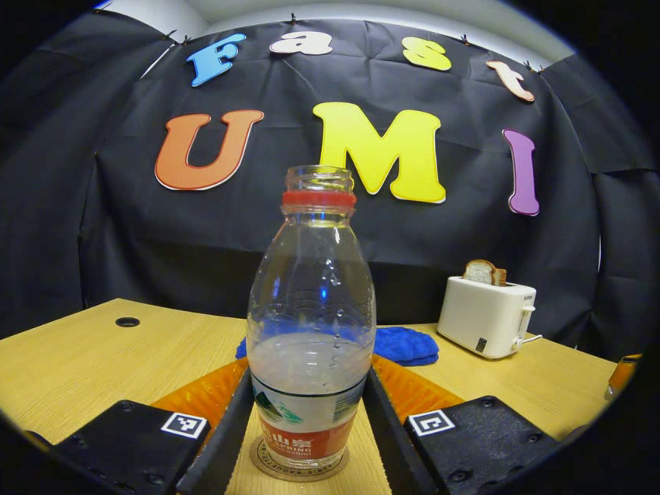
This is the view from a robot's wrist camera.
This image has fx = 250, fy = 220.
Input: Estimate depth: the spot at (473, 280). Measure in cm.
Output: 45.3
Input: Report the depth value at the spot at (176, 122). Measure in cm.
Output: 50.0
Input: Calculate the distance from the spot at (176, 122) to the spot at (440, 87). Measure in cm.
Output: 79.8
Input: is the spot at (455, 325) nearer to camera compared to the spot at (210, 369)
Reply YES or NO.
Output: NO.
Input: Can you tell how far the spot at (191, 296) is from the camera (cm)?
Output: 49.3
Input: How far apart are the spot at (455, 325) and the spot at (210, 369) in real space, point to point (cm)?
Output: 46.4
